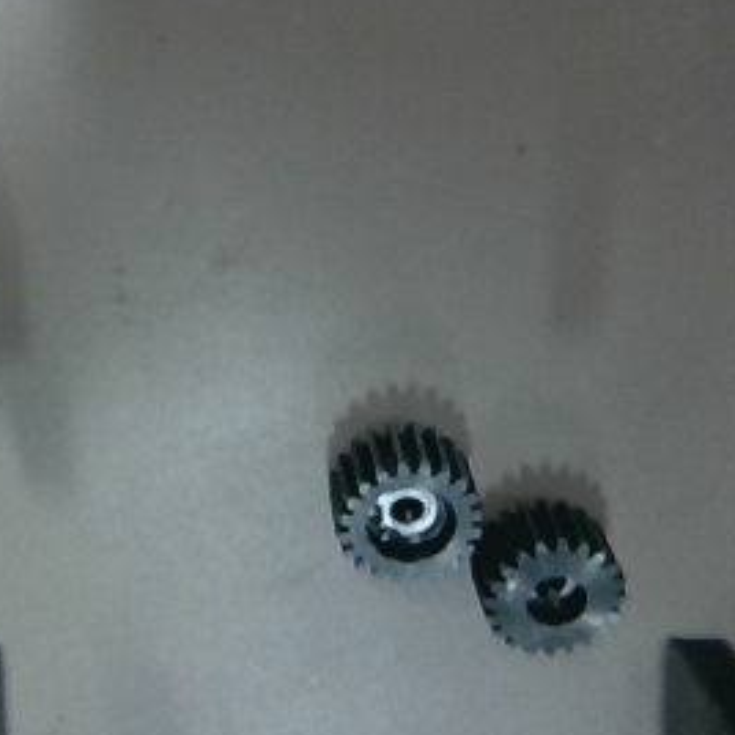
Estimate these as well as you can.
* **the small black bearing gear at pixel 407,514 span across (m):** 0.021
